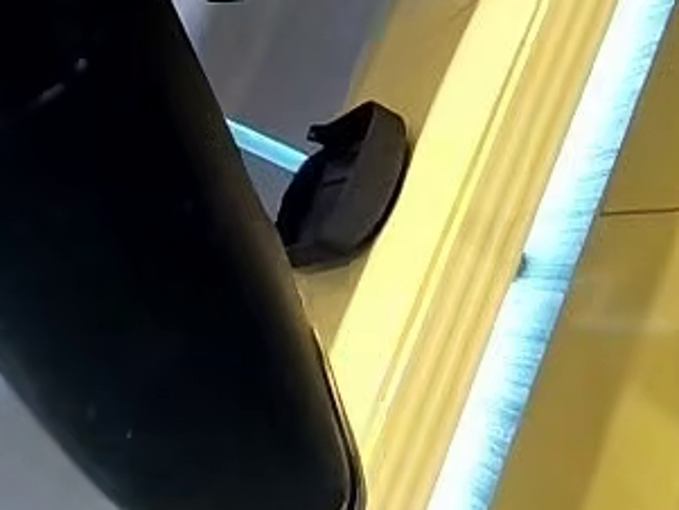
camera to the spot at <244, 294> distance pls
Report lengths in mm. About 67 millimetres.
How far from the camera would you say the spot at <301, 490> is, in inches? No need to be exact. Maybe 3 inches.
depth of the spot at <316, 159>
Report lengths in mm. The spot at <316, 159> sits about 618 millimetres away.
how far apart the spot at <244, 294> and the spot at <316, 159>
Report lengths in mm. That's roughly 559 millimetres.
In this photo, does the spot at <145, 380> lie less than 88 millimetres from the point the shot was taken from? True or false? true
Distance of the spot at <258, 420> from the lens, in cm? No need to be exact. Looks like 7 centimetres.
